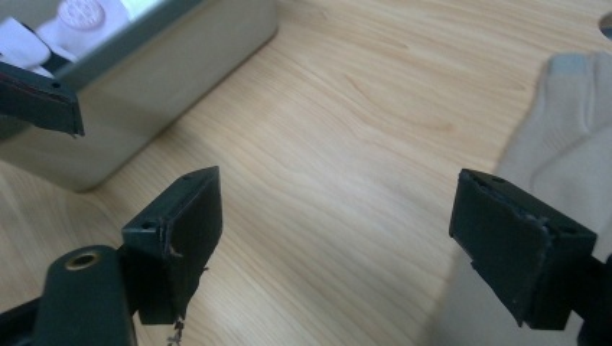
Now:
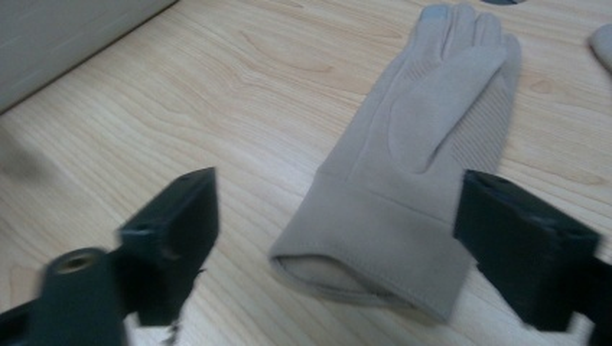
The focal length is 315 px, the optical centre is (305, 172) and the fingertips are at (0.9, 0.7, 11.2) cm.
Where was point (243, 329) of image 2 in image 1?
out of view
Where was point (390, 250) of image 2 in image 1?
out of view
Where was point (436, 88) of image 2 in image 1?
[589, 168]
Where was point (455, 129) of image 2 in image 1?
out of view
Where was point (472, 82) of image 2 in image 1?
out of view
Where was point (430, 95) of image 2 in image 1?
[583, 176]
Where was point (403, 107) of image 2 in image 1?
[551, 186]
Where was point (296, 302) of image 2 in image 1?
out of view
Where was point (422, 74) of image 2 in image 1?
[566, 146]
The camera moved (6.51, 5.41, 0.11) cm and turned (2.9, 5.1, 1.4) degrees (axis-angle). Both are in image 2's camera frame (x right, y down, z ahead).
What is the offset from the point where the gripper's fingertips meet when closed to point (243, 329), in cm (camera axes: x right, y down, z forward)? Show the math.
Same point in image 1: out of view, so can't triangulate
Depth by eye ≈ 14.3 cm
Right of the camera = (x - centre x) * depth / focal length = (243 - 305) * 14.3 / 315 = -2.8 cm
Down from the camera = (y - centre y) * depth / focal length = (329 - 172) * 14.3 / 315 = 7.1 cm
Offset = (right, down, depth) - fingertips = (-2.8, 7.1, 14.3) - (0.9, 0.7, 11.2) = (-3.7, 6.4, 3.1) cm
Between the fingers? no
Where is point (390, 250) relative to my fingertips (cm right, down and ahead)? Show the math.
Same point in image 1: out of view, so can't triangulate
Depth by eye ≈ 14.5 cm
Right of the camera = (x - centre x) * depth / focal length = (390 - 305) * 14.5 / 315 = 3.9 cm
Down from the camera = (y - centre y) * depth / focal length = (250 - 172) * 14.5 / 315 = 3.6 cm
Offset = (right, down, depth) - fingertips = (3.9, 3.6, 14.5) - (0.9, 0.7, 11.2) = (3.0, 2.9, 3.3) cm
Between the fingers? no
